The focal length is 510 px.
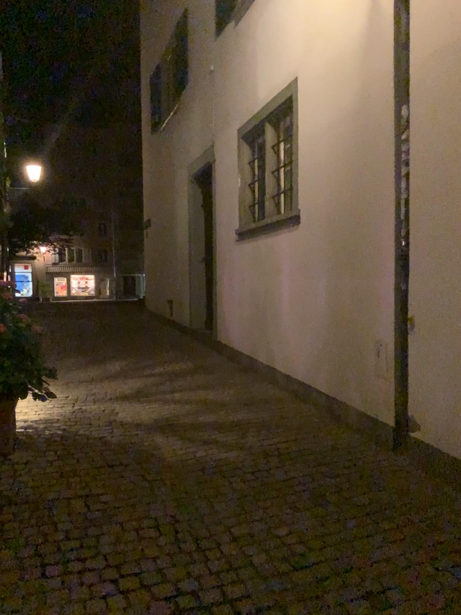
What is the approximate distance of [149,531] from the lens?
2.73 meters

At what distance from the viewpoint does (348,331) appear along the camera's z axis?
434 cm

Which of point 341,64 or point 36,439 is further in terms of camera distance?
point 341,64

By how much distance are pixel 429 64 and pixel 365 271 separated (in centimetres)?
152

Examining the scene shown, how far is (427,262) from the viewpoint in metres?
3.40

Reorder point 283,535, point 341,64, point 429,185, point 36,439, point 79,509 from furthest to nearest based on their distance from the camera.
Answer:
point 341,64, point 36,439, point 429,185, point 79,509, point 283,535

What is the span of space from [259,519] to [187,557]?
0.51m

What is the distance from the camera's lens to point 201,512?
2.94 meters

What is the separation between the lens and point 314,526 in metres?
2.76

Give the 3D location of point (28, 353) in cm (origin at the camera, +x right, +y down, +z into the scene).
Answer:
(-153, 40, 391)

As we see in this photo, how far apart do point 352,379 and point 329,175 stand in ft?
5.91

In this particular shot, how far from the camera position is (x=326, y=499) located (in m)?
3.04

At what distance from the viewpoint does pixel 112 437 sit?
411 cm

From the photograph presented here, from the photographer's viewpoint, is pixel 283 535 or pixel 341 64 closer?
pixel 283 535

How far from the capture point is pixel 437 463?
10.8 feet

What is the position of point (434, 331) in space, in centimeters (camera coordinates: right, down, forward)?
(133, 20, 333)

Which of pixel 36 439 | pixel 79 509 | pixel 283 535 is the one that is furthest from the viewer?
pixel 36 439

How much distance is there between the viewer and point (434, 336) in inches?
131

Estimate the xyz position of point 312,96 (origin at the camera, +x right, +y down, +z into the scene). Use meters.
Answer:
(0.78, -1.93, 4.84)

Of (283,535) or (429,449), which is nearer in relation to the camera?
(283,535)

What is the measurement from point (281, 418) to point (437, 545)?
2.10 m

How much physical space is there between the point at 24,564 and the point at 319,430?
2.48 metres

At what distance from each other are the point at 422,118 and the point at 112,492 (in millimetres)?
3088
